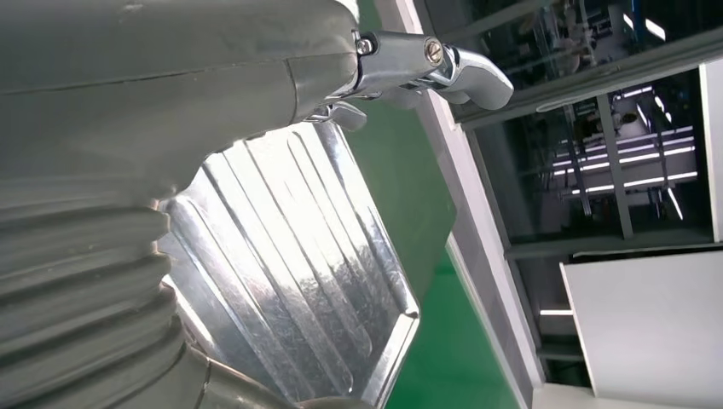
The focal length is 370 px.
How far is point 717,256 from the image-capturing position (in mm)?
2588

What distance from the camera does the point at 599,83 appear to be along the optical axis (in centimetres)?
253.8
